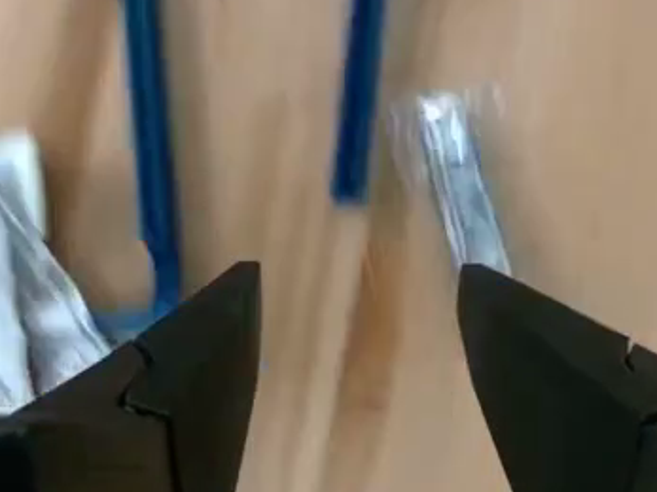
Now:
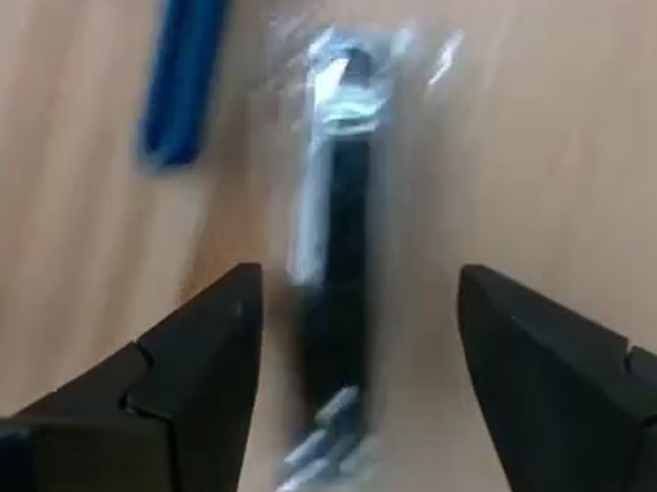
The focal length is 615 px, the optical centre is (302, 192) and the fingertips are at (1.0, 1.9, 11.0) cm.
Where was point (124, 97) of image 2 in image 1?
[314, 166]
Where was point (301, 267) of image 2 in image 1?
[430, 270]
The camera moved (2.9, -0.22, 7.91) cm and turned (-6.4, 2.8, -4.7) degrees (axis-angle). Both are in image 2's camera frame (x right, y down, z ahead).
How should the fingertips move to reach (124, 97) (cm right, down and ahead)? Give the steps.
In image 1: (314, 166)
Lens distortion: small
With the camera's turn undone = (314, 166) rotated by (6.4, -2.8, 4.7) degrees = (289, 96)
Disparity in x = 289 - 124 = 165 px
Pixels from centre = 289 - 302 = -13 px
Depth = (focal length · move right - pixels from centre · move ahead) / disparity = (615 · 2.9 - (-13) · 7.91) / 165 = (1783.5 - (-102.83)) / 165 = 1886.33 / 165 = 11.4 cm
Right of the camera = (x - centre x) · depth / focal length = (124 - 302) · 11.4 / 615 = -3.3 cm
Down from the camera = (y - centre y) · depth / focal length = (97 - 192) · 11.4 / 615 = -1.8 cm
From the fingertips = (right, down, depth) - fingertips = (-3.3, -1.8, 11.4) - (1.0, 1.9, 11.0) = (-4.3, -3.7, 0.4) cm
Is that point where the fingertips would close? no
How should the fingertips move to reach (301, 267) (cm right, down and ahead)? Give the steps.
In image 1: (430, 270)
Lens distortion: small
With the camera's turn undone = (430, 270) rotated by (6.4, -2.8, 4.7) degrees = (394, 209)
Disparity in x = 394 - 301 = 93 px
Pixels from centre = 394 - 302 = 92 px
Depth = (focal length · move right - pixels from centre · move ahead) / disparity = (615 · 2.9 - 92 · 7.91) / 93 = (1783.5 - 727.72) / 93 = 1055.78 / 93 = 11.4 cm
Right of the camera = (x - centre x) · depth / focal length = (301 - 302) · 11.4 / 615 = 0.0 cm
Down from the camera = (y - centre y) · depth / focal length = (267 - 192) · 11.4 / 615 = 1.4 cm
From the fingertips = (right, down, depth) - fingertips = (0.0, 1.4, 11.4) - (1.0, 1.9, 11.0) = (-1.0, -0.5, 0.4) cm
Is that point where the fingertips would close? yes
